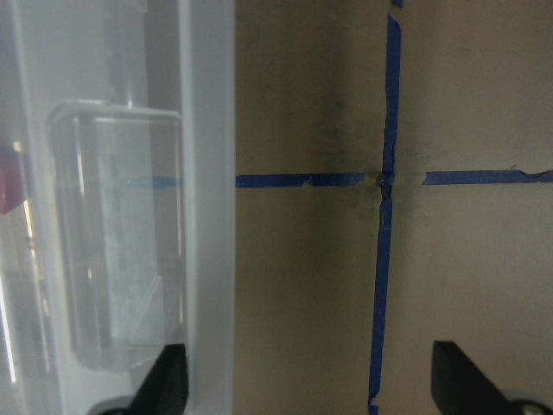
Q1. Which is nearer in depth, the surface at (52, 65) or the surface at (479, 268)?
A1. surface at (52, 65)

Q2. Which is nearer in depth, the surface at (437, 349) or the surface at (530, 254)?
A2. surface at (437, 349)

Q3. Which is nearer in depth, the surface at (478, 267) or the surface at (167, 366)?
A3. surface at (167, 366)

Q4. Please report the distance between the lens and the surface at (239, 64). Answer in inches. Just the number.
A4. 11.1

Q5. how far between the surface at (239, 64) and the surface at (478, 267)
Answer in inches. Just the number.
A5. 9.7

